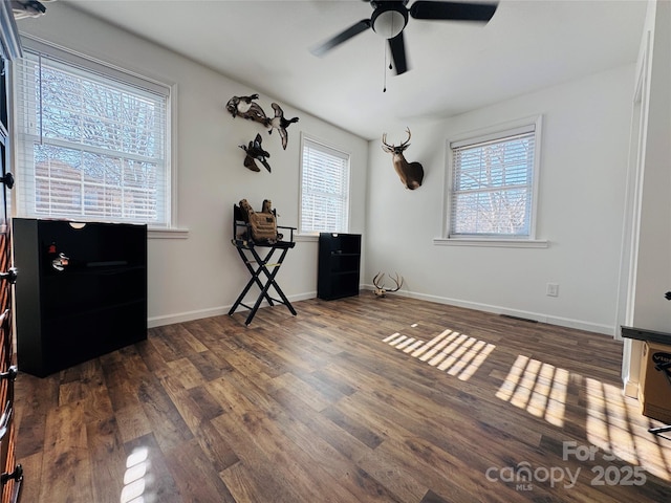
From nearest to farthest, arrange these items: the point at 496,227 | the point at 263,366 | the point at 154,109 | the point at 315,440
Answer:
the point at 315,440 → the point at 263,366 → the point at 154,109 → the point at 496,227

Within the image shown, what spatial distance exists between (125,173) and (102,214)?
0.40 metres

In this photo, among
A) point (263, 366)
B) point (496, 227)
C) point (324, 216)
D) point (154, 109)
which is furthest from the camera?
point (324, 216)

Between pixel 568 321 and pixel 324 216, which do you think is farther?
pixel 324 216

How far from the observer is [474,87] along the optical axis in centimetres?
292

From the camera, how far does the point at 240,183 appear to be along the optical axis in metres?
3.01

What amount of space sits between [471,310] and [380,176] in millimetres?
2472

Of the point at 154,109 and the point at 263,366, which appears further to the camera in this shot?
the point at 154,109

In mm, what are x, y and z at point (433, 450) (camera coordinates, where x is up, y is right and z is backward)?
(-831, 410, -1120)

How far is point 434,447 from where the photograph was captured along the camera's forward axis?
113 centimetres

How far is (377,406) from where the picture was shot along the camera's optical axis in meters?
1.41

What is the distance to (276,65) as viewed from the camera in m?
2.61

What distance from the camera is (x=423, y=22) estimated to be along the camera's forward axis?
2023mm

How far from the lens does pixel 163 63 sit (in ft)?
8.01

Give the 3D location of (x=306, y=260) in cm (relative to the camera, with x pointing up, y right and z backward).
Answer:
(-13, -41, -378)

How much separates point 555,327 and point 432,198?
2068 mm

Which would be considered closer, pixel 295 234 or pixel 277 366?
pixel 277 366

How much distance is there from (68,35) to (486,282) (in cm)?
457

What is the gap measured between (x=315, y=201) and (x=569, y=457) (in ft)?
11.4

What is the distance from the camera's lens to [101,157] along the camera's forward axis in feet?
7.21

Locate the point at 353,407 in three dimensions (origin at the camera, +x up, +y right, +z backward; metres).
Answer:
(-0.81, 0.10, -1.39)

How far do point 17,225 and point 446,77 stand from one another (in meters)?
3.65

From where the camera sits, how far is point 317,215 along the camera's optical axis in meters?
3.99
